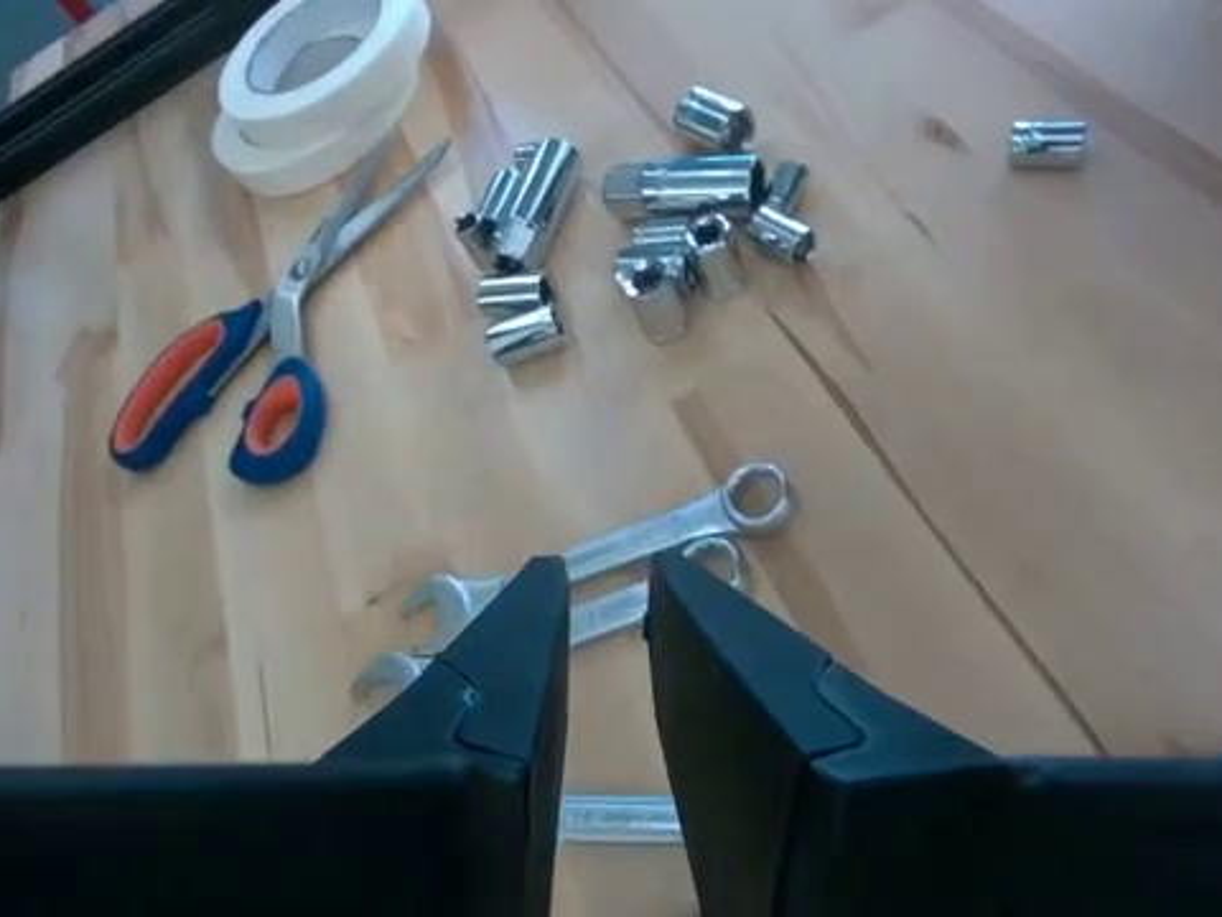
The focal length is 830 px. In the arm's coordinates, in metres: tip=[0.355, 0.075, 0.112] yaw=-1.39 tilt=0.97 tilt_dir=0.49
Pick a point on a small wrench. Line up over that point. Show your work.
Small wrench: pixel (612, 612)
Spot straight below the gripper: (805, 765)
Offset right in the picture ≈ -0.048 m
Offset up in the picture ≈ 0.046 m
Picture right, in the arm's axes = (cos(yaw), sin(yaw)) = (cos(-1.39), sin(-1.39)) = (0.180, -0.984)
Picture up, in the arm's axes = (-sin(yaw), cos(yaw)) = (0.984, 0.180)
Move = offset right * picture right + offset up * picture up = -0.048 * (0.180, -0.984) + 0.046 * (0.984, 0.180) = (0.037, 0.056) m
Target = tip + move = (0.355, 0.075) + (0.037, 0.056) = (0.392, 0.131) m
Length of the move = sqrt(0.037^2 + 0.056^2) = 0.067 m
Lined up already (within 0.02 m)? 0.067 >= 0.02, so no
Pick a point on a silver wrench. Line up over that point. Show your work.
Silver wrench: pixel (714, 513)
Spot straight below the gripper: (805, 765)
Offset right in the picture ≈ -0.016 m
Offset up in the picture ≈ 0.072 m
Picture right, in the arm's axes = (cos(yaw), sin(yaw)) = (cos(-1.39), sin(-1.39)) = (0.180, -0.984)
Picture up, in the arm's axes = (-sin(yaw), cos(yaw)) = (0.984, 0.180)
Move = offset right * picture right + offset up * picture up = -0.016 * (0.180, -0.984) + 0.072 * (0.984, 0.180) = (0.068, 0.029) m
Target = tip + move = (0.355, 0.075) + (0.068, 0.029) = (0.423, 0.104) m
Length of the move = sqrt(0.068^2 + 0.029^2) = 0.074 m
Lined up already (within 0.02 m)? 0.074 >= 0.02, so no
